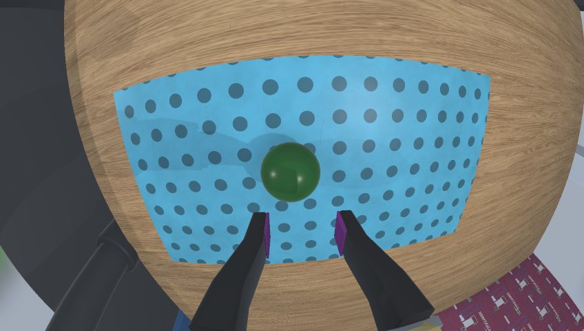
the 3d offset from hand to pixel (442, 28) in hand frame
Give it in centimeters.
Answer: 17.1 right, 16.9 up and 10.1 forward
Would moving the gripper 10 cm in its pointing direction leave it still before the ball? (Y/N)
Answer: N
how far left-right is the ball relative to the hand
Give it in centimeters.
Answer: 0.7 left
